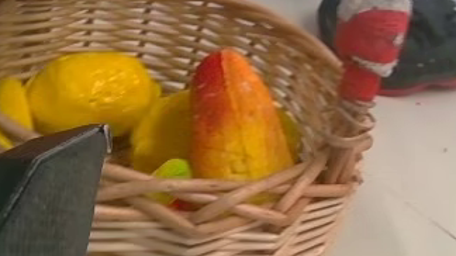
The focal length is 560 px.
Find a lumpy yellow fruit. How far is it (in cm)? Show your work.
Position in the image: (87, 89)
Opposite edges: (27, 94), (161, 94)
Span in the image = 161 − 27 = 134 px
Real span ≈ 7.2 cm
Depth = focal length × real span ÷ span in the image = 560 × 7.2 ÷ 134 = 30.1 cm
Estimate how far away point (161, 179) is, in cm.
17.6
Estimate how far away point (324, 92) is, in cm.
29.7
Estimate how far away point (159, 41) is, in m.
0.341
